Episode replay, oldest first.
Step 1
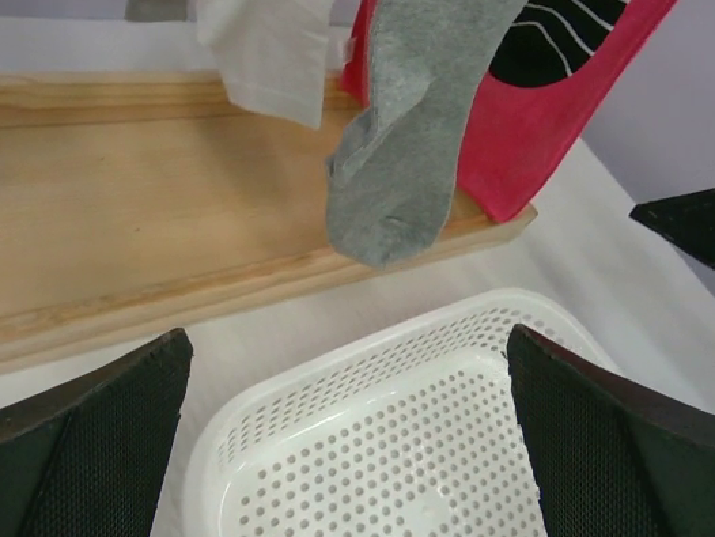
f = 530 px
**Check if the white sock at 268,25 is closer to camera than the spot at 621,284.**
yes

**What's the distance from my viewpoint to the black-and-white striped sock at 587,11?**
26.3 cm

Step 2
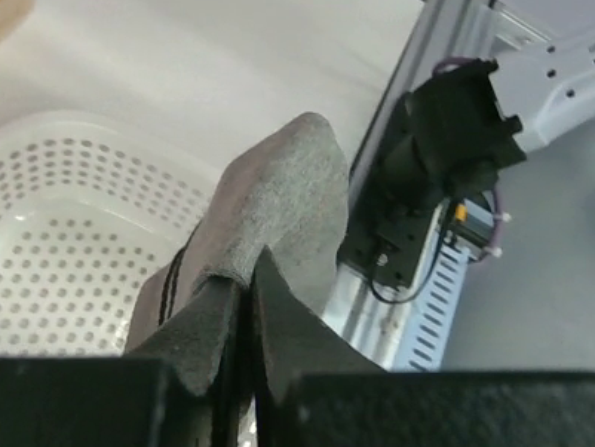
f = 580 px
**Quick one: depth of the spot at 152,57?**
49.7 cm

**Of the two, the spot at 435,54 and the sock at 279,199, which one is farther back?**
the spot at 435,54

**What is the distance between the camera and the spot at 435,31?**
64.1 cm

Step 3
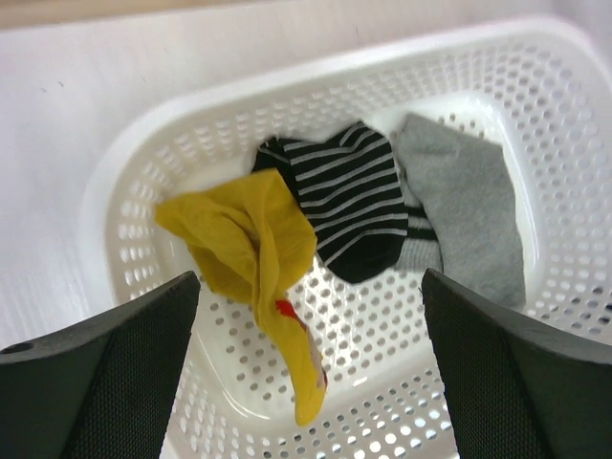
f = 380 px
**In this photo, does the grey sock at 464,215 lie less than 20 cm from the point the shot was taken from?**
no

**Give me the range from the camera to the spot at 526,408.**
7.8 cm

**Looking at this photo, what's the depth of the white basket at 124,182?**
17.2 cm

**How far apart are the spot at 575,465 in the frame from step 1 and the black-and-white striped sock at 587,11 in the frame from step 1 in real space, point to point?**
23.9 cm

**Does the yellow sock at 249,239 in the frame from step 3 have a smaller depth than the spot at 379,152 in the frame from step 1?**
yes

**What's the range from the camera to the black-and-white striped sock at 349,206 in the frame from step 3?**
26.1 cm

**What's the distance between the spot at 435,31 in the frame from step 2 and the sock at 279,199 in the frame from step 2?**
55.1 cm

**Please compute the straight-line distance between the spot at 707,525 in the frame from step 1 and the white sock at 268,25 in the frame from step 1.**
32.5 cm

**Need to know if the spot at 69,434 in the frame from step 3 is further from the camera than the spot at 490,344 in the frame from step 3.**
no

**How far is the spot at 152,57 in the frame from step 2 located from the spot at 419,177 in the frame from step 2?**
25.2 cm

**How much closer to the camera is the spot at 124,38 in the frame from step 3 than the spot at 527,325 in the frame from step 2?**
30.4 cm

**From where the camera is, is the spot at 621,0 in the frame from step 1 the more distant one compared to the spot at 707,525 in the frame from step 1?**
yes

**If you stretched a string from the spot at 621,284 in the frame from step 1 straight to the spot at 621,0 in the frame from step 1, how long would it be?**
47.2 cm

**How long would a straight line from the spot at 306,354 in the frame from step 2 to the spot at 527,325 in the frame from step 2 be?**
51.1 cm

